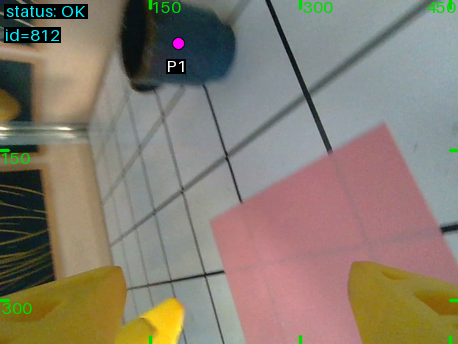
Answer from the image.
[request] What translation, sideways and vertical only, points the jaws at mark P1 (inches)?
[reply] 1.5 inches to the left, then 2.6 inches up
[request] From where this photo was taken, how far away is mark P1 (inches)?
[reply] Around 7.8 inches
